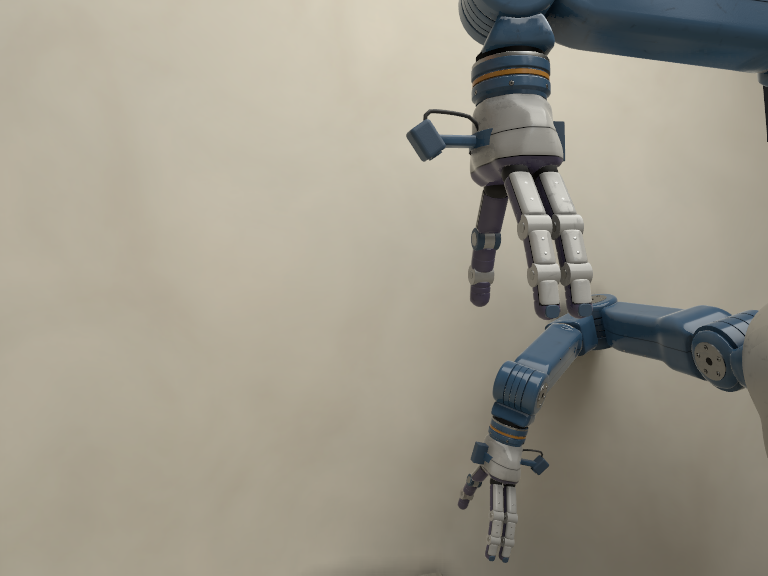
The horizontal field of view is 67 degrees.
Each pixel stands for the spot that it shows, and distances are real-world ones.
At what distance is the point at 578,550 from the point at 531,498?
0.500 feet

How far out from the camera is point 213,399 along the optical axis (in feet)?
3.481

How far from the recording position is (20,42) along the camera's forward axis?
3.318 feet

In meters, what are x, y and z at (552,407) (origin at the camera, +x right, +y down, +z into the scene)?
(0.344, 0.244, 1.183)

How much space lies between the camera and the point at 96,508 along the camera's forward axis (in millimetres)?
1022

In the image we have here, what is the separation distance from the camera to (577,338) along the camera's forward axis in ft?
3.408

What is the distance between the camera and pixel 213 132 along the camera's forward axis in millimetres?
1069

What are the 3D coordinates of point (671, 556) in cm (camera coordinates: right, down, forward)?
(60.9, 56.9, 122.7)

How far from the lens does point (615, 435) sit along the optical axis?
3.963 feet

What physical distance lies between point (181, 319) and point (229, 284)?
10.6 centimetres

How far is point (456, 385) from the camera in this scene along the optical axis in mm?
1146

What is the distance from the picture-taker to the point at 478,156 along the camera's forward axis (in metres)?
0.442

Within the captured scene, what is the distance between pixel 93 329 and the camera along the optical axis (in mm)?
1025

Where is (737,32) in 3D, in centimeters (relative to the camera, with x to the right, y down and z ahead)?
(25.7, -18.6, 42.1)

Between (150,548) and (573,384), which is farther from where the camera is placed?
(573,384)

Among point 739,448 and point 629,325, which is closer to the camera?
point 629,325

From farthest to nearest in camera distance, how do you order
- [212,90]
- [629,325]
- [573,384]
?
[573,384] → [212,90] → [629,325]

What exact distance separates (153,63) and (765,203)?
1305 mm

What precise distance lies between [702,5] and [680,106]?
945mm

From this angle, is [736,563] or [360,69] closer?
[360,69]

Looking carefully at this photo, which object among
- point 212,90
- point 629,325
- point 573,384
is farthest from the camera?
point 573,384

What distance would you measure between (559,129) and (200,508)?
92.8cm

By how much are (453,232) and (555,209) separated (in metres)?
0.759
